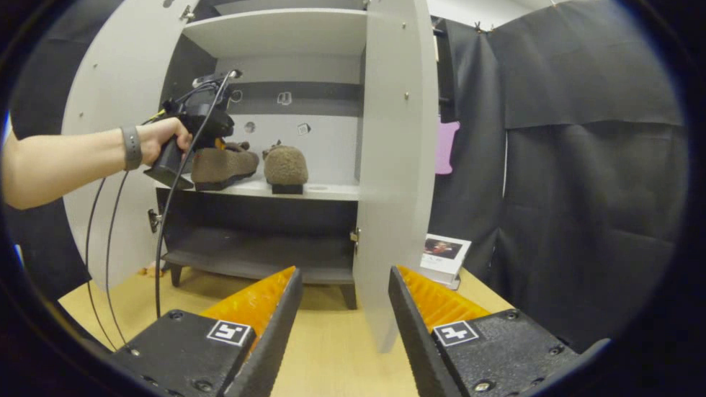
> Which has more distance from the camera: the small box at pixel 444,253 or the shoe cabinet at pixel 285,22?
The small box.
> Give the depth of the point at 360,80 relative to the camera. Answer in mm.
Around 603 mm.
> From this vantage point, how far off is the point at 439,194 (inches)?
Around 40.0 in.
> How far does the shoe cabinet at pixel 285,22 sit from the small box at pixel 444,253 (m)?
Around 0.862 m.
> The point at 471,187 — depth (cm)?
Around 99.8 cm.
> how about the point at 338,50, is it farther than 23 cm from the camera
Yes.
